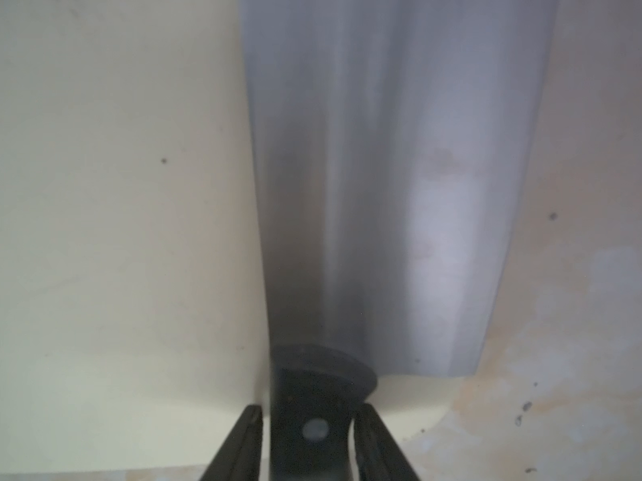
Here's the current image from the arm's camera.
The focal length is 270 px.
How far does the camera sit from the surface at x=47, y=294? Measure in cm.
Approx. 7.6 centimeters.
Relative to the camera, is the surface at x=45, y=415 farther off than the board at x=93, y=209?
Yep.
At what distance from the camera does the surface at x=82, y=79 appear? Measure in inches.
Approx. 2.3 inches.
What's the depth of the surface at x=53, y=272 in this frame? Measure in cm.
Approx. 7.4 centimeters.
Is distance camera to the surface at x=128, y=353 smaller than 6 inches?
Yep.
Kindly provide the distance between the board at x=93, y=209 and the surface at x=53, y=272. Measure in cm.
Approx. 2.4 centimeters.
